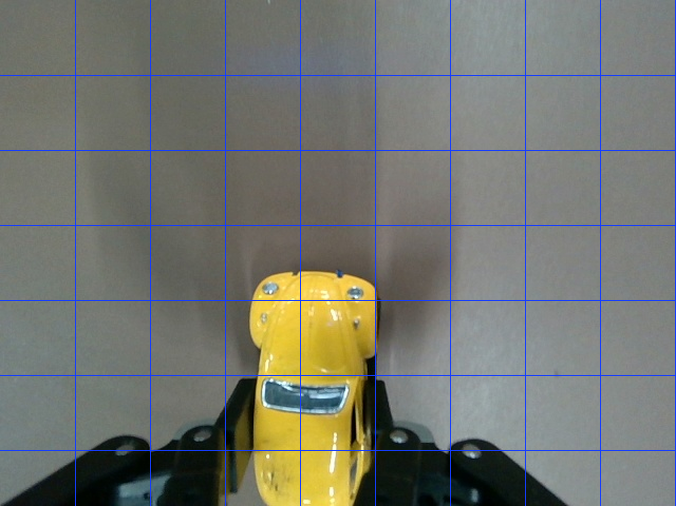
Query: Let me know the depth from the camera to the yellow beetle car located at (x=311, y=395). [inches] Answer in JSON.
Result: {"value_in": 5.2}
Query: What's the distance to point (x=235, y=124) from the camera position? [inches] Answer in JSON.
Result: {"value_in": 5.7}
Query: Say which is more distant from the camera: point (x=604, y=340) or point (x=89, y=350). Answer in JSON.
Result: {"value": "point (x=89, y=350)"}
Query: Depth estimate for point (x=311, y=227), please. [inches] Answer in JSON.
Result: {"value_in": 5.9}
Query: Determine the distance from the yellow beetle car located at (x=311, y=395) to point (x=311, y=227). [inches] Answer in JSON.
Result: {"value_in": 2.3}
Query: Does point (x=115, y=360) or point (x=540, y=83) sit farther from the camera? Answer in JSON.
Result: {"value": "point (x=115, y=360)"}
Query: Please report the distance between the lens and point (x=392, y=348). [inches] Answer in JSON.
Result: {"value_in": 6.2}
